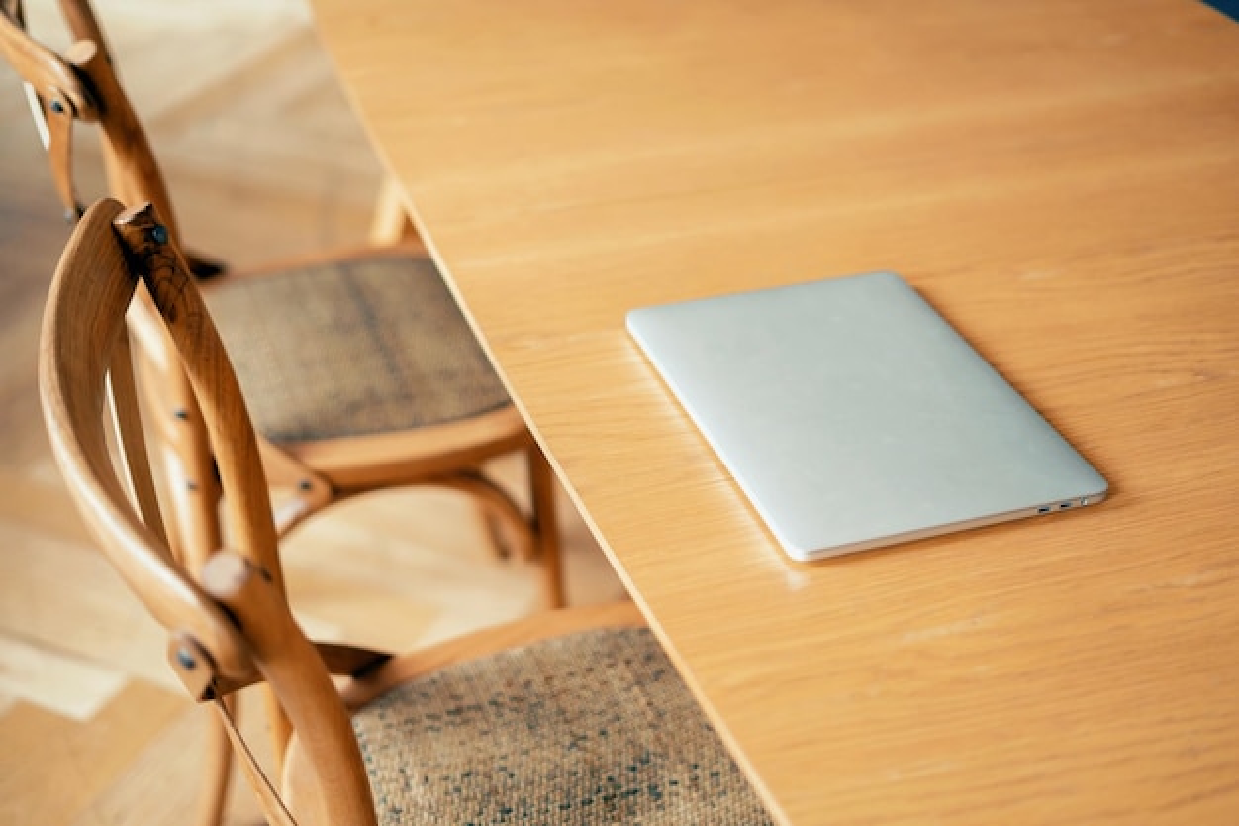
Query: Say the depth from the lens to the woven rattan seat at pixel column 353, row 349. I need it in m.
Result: Close to 2.031 m.
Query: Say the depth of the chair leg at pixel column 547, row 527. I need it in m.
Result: Close to 2.193 m.
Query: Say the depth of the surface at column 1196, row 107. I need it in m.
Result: Close to 1.916 m.
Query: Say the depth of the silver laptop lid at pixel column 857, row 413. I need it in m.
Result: Close to 1.497 m.
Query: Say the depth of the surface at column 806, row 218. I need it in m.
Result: Close to 1.726 m.
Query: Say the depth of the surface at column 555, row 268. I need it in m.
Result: Close to 1.658 m.
